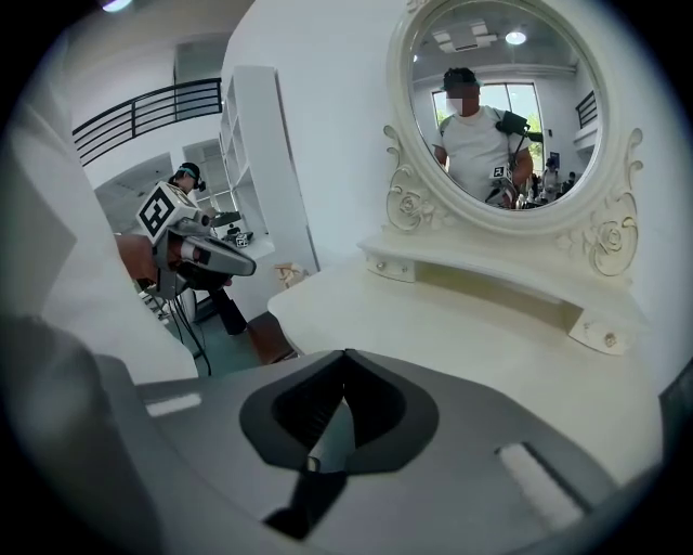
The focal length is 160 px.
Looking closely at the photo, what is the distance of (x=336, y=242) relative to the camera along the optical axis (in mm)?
891

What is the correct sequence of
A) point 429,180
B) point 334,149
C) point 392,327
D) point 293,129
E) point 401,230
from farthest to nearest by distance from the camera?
point 293,129, point 334,149, point 401,230, point 429,180, point 392,327

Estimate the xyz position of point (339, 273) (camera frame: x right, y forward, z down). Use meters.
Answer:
(-0.025, 0.553, -0.003)

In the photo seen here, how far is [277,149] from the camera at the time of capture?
2.536ft

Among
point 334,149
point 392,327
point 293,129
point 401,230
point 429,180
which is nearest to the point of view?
point 392,327

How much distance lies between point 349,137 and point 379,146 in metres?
0.156

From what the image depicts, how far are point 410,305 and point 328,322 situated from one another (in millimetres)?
194

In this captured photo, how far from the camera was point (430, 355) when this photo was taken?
247 millimetres

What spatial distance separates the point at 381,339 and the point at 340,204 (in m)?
0.641

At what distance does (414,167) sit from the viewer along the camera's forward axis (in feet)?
1.226

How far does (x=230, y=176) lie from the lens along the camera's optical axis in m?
1.179

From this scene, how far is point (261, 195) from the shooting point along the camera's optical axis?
807 millimetres

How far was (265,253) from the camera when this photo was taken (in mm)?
945

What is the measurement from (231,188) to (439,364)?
6.414ft

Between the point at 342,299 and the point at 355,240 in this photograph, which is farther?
the point at 355,240

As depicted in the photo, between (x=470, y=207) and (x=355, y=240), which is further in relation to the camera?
(x=355, y=240)

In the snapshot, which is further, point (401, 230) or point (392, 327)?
point (401, 230)

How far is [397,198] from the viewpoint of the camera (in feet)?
1.496

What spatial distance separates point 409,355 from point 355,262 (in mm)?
402

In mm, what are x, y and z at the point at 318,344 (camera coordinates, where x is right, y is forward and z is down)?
(-56, 310, 139)

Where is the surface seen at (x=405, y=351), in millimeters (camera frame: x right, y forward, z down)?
(104, 265, 136)

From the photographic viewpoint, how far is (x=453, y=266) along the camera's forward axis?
32.2cm

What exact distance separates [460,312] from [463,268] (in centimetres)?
9.6
